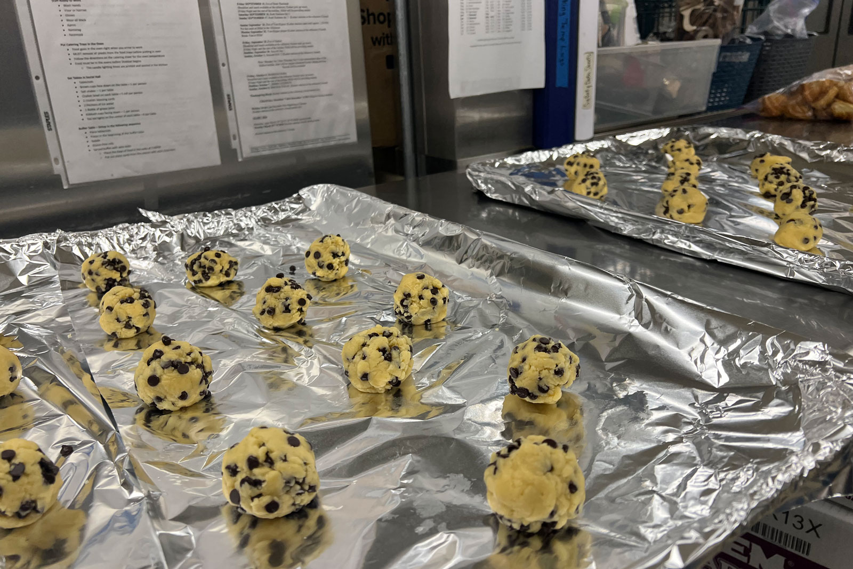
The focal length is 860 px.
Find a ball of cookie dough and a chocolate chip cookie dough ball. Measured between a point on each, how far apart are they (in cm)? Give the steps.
Ball of cookie dough: at (270, 473), depth ≈ 43.9 cm
Chocolate chip cookie dough ball: at (535, 483), depth ≈ 42.5 cm
Offset across the image ≈ 13.4 cm
Depth offset = 43.9 − 42.5 = 1.4 cm
Distance = √(offset across the image² + depth offset²) = √(13.4² + 1.4²) = 13.5 cm
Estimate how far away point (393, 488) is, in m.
0.46
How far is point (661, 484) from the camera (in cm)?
44.7
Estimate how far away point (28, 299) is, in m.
0.62
